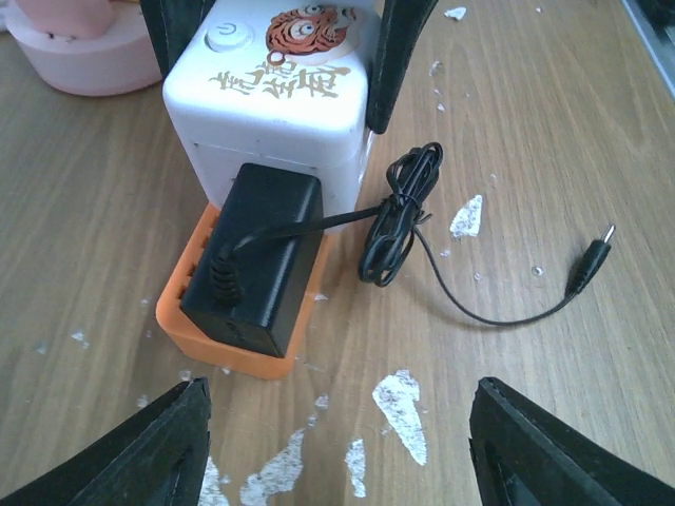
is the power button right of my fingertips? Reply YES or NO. NO.
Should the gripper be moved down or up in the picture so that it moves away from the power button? Down.
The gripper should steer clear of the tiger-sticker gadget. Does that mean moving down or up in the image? Down.
